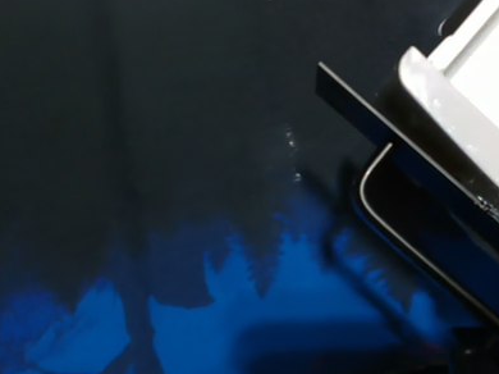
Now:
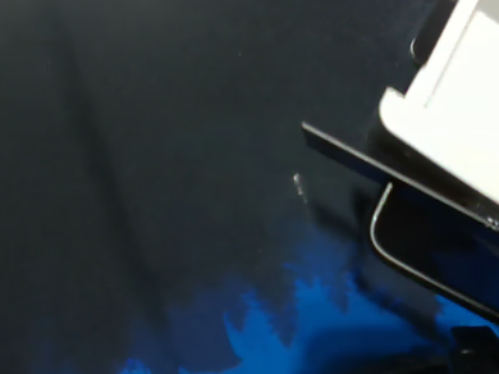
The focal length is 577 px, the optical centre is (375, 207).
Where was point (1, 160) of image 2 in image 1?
[7, 53]
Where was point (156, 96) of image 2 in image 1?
[178, 23]
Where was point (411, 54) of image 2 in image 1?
[438, 33]
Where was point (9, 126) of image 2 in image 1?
[22, 20]
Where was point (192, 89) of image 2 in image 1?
[215, 24]
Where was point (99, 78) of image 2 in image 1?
out of view
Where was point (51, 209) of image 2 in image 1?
[49, 113]
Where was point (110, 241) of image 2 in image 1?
[104, 157]
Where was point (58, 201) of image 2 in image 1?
[57, 107]
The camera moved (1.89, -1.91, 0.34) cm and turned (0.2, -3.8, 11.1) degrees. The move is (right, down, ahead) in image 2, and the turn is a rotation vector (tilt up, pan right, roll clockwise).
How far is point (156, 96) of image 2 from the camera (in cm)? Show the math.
Same point in image 1: (178, 23)
Lens distortion: small
Without the rotation = (178, 23) rotated by (-0.2, 3.8, -11.1) degrees = (189, 66)
Shift in x = 189 - 156 = 33 px
Pixels from centre = 189 - 375 = -186 px
Depth = (focal length × move right - pixels from centre × move ahead) / shift = (577 × 1.89 - (-186) × 0.34) / 33 = (1090.53 - (-63.24)) / 33 = 1153.77 / 33 = 35.0 cm
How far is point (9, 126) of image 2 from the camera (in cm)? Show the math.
Same point in image 1: (22, 20)
Lens distortion: small
Without the rotation = (22, 20) rotated by (-0.2, 3.8, -11.1) degrees = (45, 94)
Shift in x = 45 - 9 = 36 px
Pixels from centre = 45 - 375 = -330 px
Depth = (focal length × move right - pixels from centre × move ahead) / shift = (577 × 1.89 - (-330) × 0.34) / 36 = (1090.53 - (-112.2)) / 36 = 1202.73 / 36 = 33.4 cm
